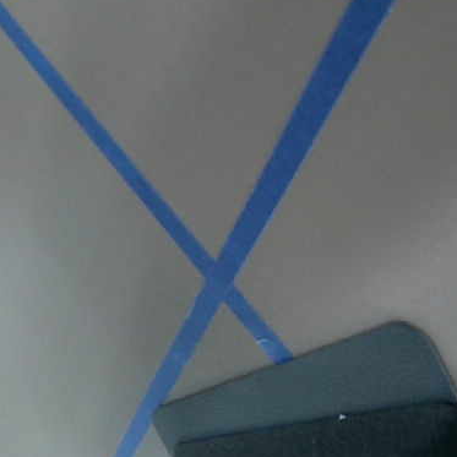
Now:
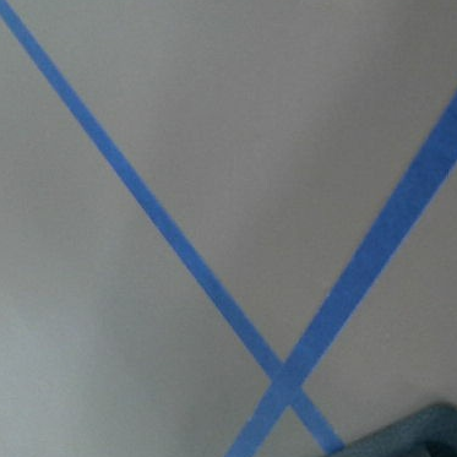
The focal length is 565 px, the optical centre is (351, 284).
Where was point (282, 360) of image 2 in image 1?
[213, 258]
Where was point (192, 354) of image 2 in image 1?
[129, 257]
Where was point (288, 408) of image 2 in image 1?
[223, 305]
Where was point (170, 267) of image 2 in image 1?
[100, 170]
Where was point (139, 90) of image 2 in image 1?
out of view
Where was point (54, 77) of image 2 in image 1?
out of view
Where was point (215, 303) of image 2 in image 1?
[146, 204]
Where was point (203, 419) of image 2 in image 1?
[145, 320]
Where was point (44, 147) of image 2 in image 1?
out of view
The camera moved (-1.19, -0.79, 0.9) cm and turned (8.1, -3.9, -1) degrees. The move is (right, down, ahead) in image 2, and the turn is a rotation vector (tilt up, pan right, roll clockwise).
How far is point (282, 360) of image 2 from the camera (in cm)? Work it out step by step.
In image 1: (213, 258)
Lens distortion: small
Without the rotation = (213, 258) rotated by (-8.1, 3.9, 1) degrees = (253, 336)
Parallax in x = 253 − 282 = -29 px
Pixels from centre = 253 − 351 = -98 px
Depth = (focal length × move right − pixels from centre × move ahead) / parallax = (565 × (-1.19) − (-98) × 0.9) / (-29) = (-672.35 − (-88.2)) / (-29) = -584.15 / (-29) = 20.1 cm
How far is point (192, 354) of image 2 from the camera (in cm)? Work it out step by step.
In image 1: (129, 257)
Lens distortion: small
Without the rotation = (129, 257) rotated by (-8.1, 3.9, 1) degrees = (172, 333)
Parallax in y = 333 − 354 = -21 px
Pixels from centre = 333 − 284 = 49 px
Depth = (focal length × move down − pixels from centre × move ahead) / parallax = (565 × (-0.79) − 49 × 0.9) / (-21) = (-446.35 − 44.1) / (-21) = -490.45 / (-21) = 23.4 cm
